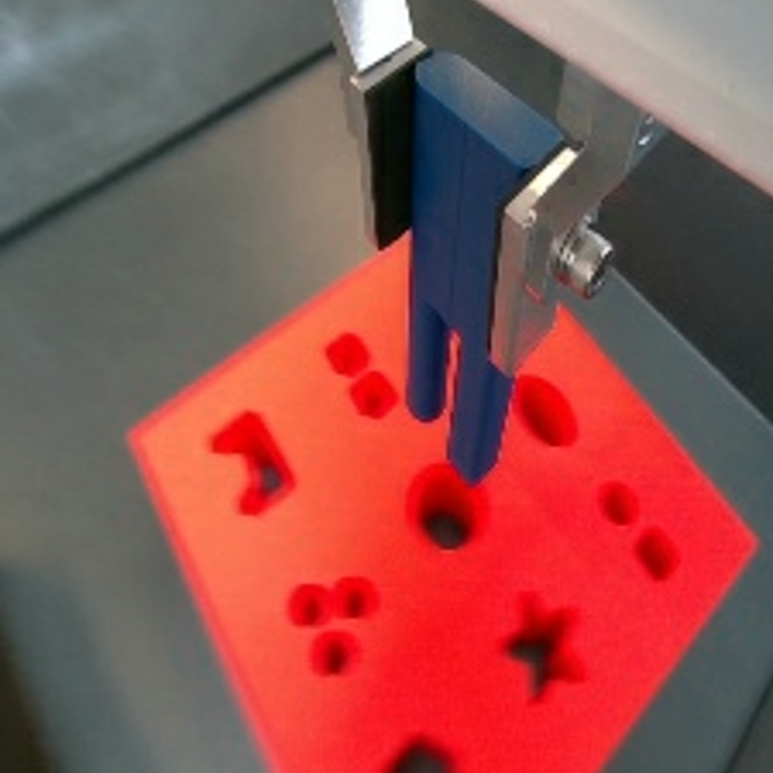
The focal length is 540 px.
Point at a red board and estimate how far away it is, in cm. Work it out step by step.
Pixel: (365, 606)
Edge pixels: (240, 697), (647, 409)
Span in the image = √((647 − 240)² + (697 − 409)²) = 499 px
Real span ≈ 23.2 cm
Depth = focal length × real span ÷ span in the image = 540 × 23.2 ÷ 499 = 25.1 cm
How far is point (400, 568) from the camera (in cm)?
25.5
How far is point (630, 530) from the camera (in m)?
0.269
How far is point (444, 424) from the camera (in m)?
0.287
